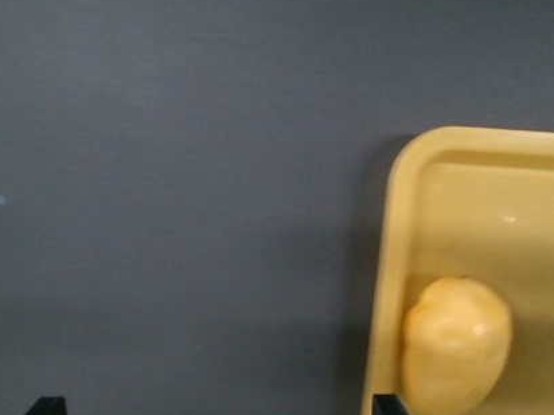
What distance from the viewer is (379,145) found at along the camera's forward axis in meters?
0.35

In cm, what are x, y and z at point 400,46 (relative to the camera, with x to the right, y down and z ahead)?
(7.8, -10.2, 34.0)

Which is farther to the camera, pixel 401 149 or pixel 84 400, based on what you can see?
pixel 84 400

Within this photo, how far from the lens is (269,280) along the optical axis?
14.19 inches

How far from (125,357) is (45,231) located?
10.7 cm

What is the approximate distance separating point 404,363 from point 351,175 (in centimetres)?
12.6

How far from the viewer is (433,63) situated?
34.1 cm

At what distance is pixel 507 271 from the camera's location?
36.0 centimetres

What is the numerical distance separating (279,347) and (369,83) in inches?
7.47

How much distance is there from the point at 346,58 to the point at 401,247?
126mm

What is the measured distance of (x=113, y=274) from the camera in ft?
1.18

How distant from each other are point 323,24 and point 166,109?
11.5 centimetres

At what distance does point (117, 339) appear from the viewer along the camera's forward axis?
1.200 ft

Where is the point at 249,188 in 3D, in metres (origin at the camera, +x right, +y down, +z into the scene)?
(-0.019, -0.012, 0.352)

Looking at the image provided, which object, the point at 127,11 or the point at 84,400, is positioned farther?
the point at 84,400

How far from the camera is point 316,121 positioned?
13.61 inches

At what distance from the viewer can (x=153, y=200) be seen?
352 mm

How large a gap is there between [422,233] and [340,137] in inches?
3.35

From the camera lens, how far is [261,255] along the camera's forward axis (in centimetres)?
35.8

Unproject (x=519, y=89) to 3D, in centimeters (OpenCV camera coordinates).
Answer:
(15.5, -7.6, 34.3)
